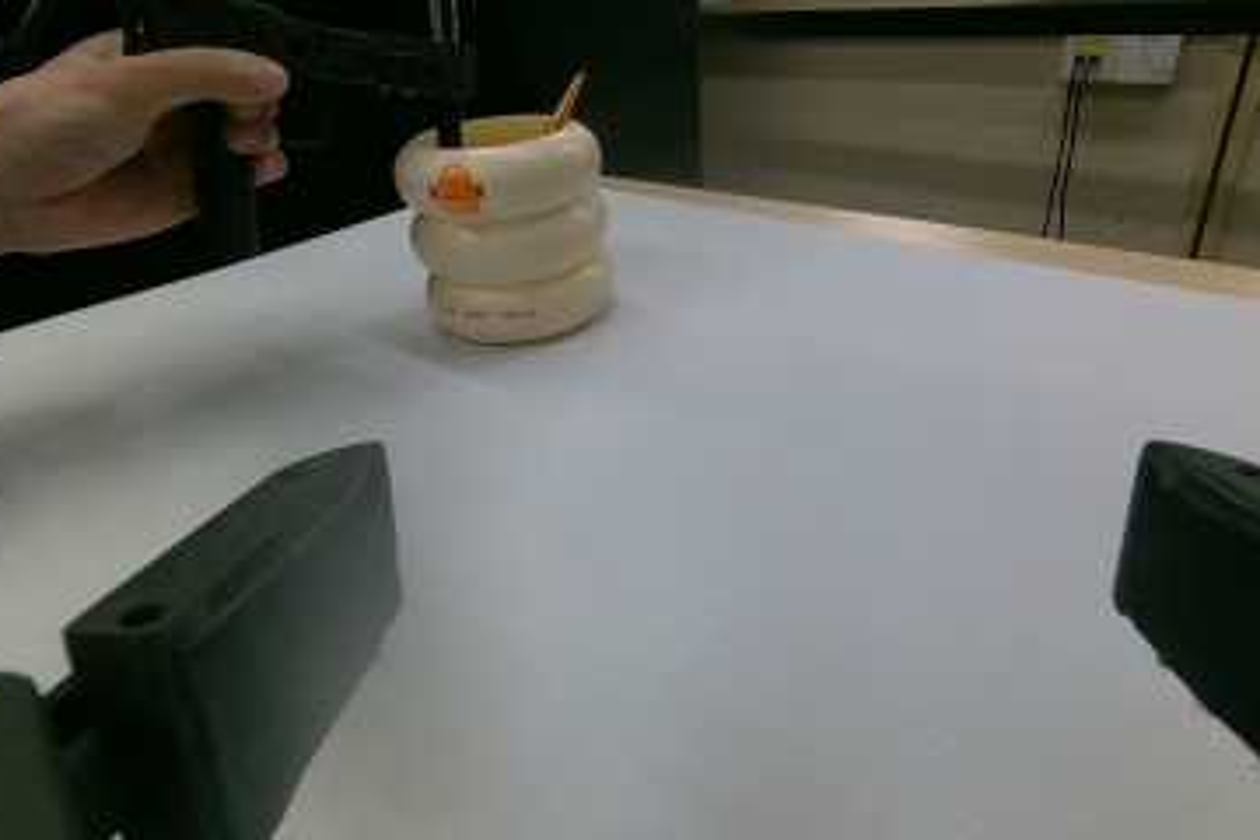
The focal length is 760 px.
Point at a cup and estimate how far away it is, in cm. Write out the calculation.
Location: (502, 197)
Edge pixels: (414, 243), (608, 215)
Span in pixels = √((608 − 414)² + (243 − 215)²) = 196 px
Physical span ≈ 9.7 cm
Depth = focal length × physical span / span in pixels = 760 × 9.7 / 196 = 37.6 cm
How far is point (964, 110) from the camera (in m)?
1.455
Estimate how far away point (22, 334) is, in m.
0.479
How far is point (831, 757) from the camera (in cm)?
18.4
